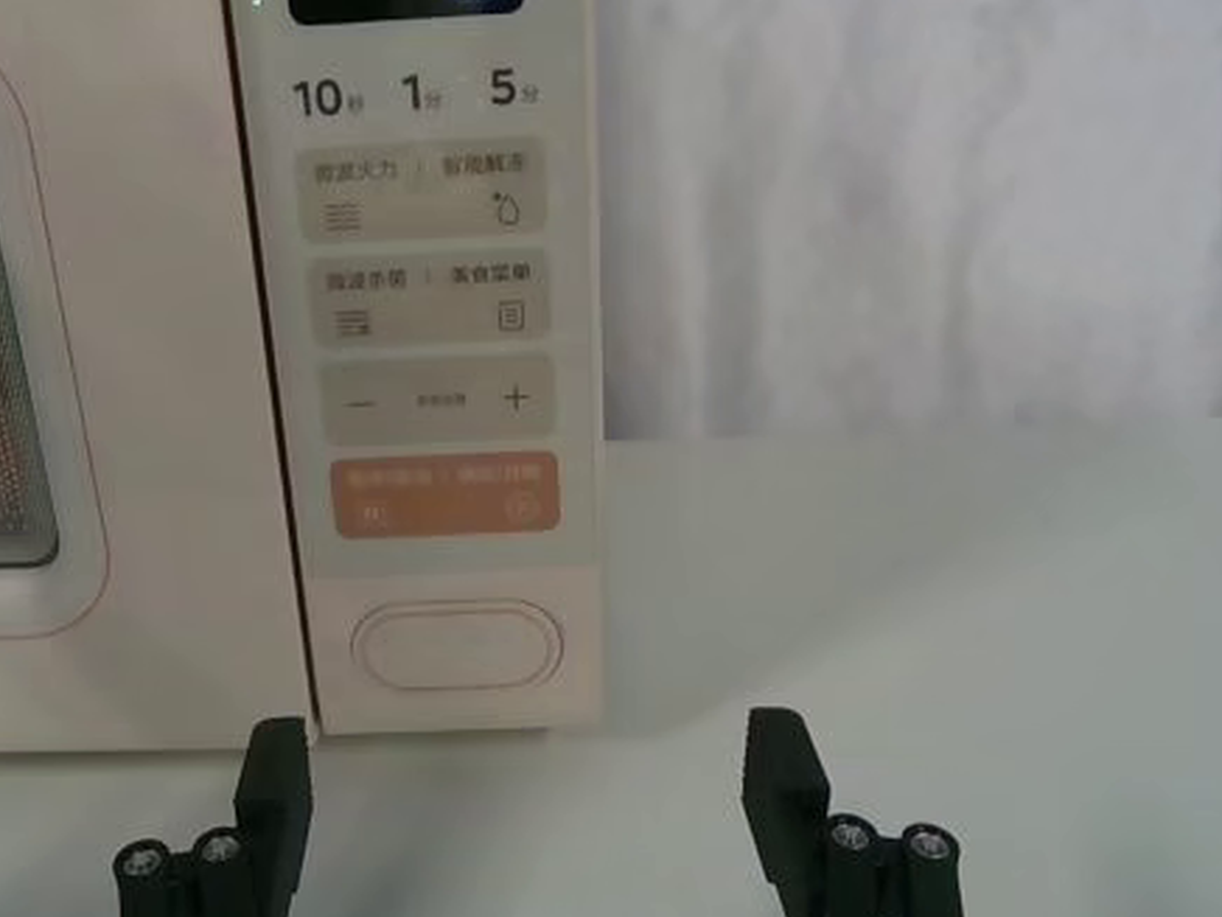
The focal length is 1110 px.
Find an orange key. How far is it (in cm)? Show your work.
Pixel: (444, 497)
Edges: (334, 499), (559, 491)
Span in the image = sqrt((559 - 334)**2 + (499 - 491)**2) = 225 px
Physical span ~ 5.8 cm
Distance = focal length * physical span / span in the image = 1110 * 5.8 / 225 = 28.6 cm
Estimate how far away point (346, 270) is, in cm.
26.7
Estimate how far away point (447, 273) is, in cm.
26.6
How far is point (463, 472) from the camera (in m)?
0.284
